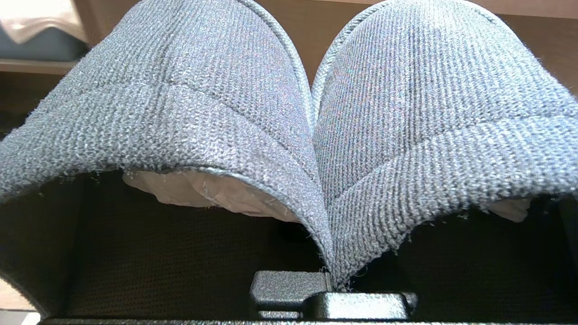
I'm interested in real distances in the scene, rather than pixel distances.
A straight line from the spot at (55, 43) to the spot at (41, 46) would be 32 mm long.
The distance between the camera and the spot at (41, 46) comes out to 646 mm.
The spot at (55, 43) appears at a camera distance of 647 mm.
